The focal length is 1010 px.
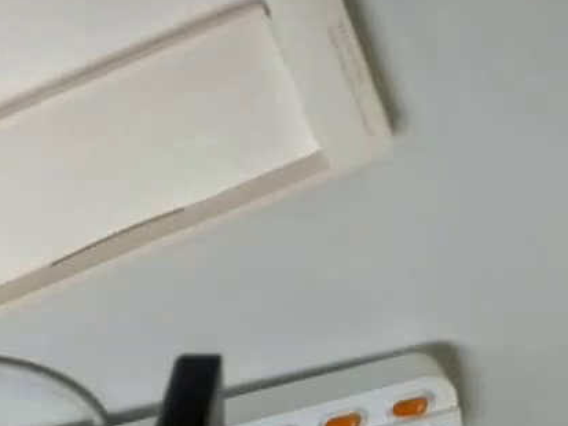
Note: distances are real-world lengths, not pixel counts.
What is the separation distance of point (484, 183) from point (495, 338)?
0.108 metres

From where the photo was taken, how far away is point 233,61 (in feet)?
1.730

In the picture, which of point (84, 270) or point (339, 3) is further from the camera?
point (84, 270)

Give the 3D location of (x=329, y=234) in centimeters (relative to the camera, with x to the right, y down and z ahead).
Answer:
(2.6, 1.3, 58.0)

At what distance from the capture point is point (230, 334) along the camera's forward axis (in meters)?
0.596

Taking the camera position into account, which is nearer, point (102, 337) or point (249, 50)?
point (249, 50)

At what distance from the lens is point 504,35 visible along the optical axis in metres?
0.546

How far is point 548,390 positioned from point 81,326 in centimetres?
30.1

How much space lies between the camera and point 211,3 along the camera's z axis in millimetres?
515

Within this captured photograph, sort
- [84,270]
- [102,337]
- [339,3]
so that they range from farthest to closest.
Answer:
[102,337] → [84,270] → [339,3]

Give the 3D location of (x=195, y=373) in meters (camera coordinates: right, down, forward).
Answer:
(-0.013, 0.024, 0.147)

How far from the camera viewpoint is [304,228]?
576 millimetres

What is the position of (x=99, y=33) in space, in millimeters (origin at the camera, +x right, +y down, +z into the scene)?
(-92, -89, 513)

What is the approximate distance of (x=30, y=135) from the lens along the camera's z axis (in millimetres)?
527

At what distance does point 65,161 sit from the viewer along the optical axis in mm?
536

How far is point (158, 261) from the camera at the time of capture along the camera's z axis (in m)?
0.569

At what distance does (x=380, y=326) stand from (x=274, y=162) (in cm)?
12.9

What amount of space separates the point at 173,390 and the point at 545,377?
0.544 m

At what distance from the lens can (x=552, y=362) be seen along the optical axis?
2.097ft

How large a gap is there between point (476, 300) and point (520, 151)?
0.097 m

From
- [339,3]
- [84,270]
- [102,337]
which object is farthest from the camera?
[102,337]

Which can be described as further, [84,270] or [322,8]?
[84,270]

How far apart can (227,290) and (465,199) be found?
148mm
